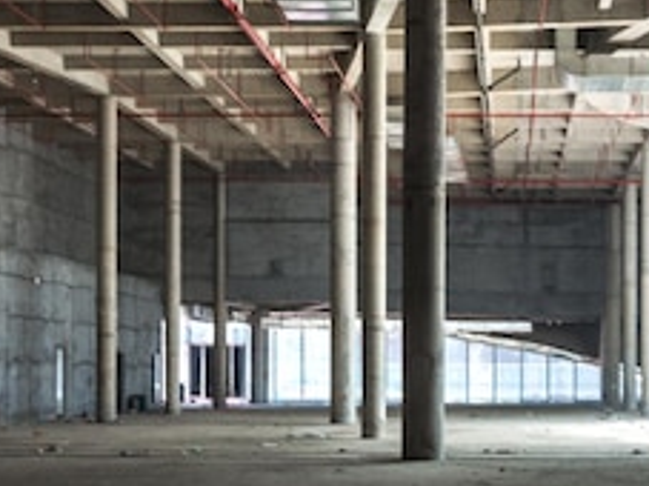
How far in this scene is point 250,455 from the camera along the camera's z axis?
24.0 meters

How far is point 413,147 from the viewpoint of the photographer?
22501mm

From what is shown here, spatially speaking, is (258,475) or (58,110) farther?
(58,110)

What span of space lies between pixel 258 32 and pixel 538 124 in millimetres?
14656

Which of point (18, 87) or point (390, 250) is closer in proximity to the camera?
point (18, 87)

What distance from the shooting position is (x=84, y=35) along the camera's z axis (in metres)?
36.1

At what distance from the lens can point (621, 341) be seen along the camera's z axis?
55793 mm

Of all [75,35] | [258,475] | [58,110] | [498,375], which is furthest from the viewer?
[498,375]

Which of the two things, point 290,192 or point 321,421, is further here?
point 290,192

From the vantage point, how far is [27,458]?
2403cm

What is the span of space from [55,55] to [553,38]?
12.5 meters

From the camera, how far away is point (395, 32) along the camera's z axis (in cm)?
3406

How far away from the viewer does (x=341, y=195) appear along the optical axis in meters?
35.5

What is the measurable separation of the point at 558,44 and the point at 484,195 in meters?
27.1

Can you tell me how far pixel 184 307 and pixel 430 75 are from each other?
42415 mm

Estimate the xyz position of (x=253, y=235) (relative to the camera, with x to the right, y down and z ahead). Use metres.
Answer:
(-2.74, -0.29, 57.68)

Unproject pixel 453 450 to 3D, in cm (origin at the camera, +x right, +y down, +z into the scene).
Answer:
(221, 354, 2501)

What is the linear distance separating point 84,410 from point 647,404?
17.7 m

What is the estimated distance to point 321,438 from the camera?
28859 mm

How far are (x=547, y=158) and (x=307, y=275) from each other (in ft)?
36.2

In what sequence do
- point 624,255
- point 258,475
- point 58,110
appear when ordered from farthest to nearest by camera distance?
point 624,255 → point 58,110 → point 258,475

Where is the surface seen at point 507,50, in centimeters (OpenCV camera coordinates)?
(438, -463, 3472)

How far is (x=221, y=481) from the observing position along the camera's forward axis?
18881 mm
